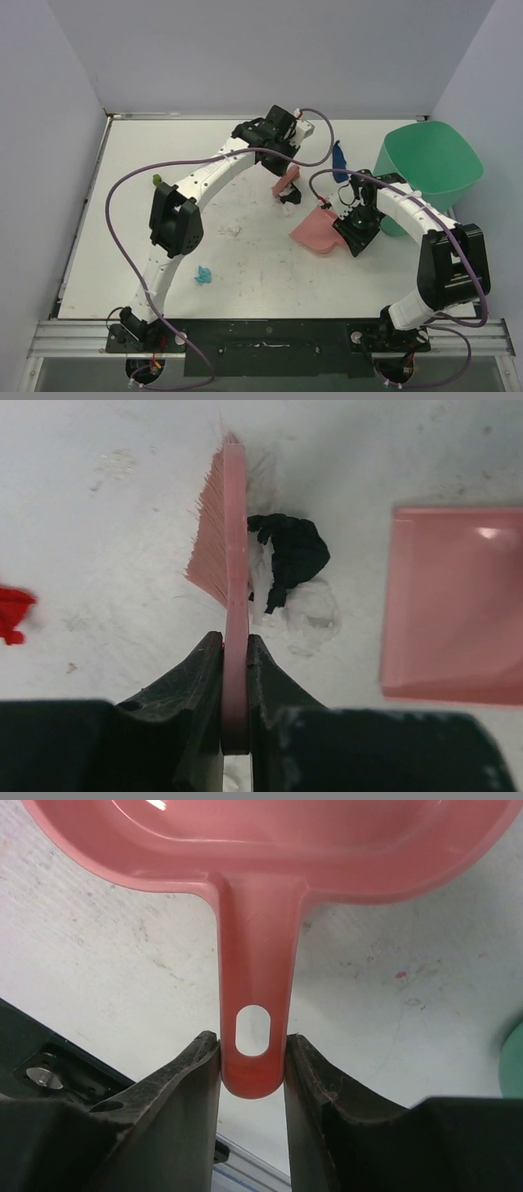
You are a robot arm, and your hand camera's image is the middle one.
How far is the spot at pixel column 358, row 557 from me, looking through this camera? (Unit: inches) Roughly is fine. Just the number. 10
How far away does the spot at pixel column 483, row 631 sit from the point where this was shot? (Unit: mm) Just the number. 278
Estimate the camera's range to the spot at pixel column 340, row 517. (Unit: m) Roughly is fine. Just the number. 0.25
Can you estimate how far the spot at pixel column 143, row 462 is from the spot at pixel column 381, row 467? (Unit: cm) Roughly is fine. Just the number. 16
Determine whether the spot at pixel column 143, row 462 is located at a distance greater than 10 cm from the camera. Yes
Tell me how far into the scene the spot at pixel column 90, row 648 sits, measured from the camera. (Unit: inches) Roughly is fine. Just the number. 11
